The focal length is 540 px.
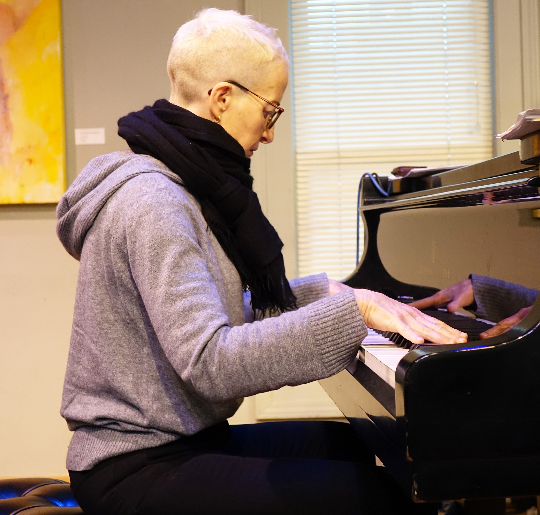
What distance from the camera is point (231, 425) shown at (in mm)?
1296

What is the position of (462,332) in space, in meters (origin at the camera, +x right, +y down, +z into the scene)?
(0.34, 0.13, 0.94)

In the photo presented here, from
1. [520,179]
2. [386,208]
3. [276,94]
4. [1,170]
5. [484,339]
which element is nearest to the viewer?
[484,339]

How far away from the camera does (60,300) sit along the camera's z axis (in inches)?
105

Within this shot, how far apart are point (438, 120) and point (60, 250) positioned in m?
1.99

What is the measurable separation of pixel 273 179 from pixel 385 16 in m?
0.98

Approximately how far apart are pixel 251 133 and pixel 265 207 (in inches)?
59.2

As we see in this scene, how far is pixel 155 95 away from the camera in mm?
2648

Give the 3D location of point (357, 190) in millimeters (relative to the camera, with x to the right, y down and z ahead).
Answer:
(424, -322, 2600)

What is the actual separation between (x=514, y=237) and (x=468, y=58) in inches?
78.6

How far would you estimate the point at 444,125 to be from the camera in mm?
2709

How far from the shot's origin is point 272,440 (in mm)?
1232

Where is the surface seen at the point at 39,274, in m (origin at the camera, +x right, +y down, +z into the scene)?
(-1.14, 0.09, 2.67)

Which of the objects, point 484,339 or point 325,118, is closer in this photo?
point 484,339

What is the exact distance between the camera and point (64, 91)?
264cm

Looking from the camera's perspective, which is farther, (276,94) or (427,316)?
(276,94)

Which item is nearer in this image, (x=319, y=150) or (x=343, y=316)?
(x=343, y=316)

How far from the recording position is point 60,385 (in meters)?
2.68

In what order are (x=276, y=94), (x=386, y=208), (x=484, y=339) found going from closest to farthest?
(x=484, y=339), (x=276, y=94), (x=386, y=208)

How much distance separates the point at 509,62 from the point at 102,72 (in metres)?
1.98

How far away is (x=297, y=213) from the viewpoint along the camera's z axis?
8.88ft

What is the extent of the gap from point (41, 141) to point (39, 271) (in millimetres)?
634

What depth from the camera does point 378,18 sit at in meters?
2.67
